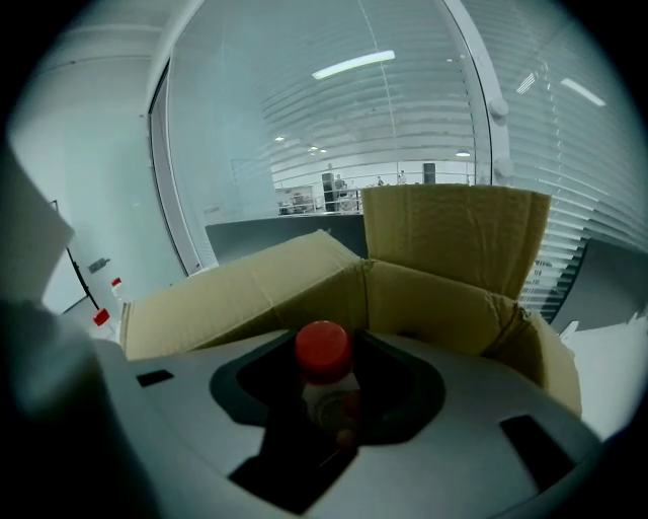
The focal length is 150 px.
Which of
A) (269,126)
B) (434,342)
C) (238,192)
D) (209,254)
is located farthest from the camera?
(209,254)

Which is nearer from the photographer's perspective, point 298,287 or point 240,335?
point 240,335

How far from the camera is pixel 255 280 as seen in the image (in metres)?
0.16

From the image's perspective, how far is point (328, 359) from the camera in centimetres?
7.5

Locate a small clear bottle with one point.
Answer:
(325, 380)

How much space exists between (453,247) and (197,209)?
0.97m

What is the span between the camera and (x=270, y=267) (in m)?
0.18

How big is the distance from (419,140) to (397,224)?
203 mm

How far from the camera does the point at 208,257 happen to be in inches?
30.63

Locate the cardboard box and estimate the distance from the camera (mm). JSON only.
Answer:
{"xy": [447, 242], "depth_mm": 115}

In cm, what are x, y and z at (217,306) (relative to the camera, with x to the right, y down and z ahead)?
(-10.3, 5.0, 12.4)

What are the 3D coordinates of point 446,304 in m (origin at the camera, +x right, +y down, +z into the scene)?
(0.127, 0.052, 0.131)

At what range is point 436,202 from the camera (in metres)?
0.11

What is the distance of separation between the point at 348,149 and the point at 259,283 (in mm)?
294

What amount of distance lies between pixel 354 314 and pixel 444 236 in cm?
14.9

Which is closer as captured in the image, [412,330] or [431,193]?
[431,193]

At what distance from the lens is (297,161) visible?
0.34 m

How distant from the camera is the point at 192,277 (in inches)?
5.73

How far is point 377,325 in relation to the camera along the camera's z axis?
8.63 inches
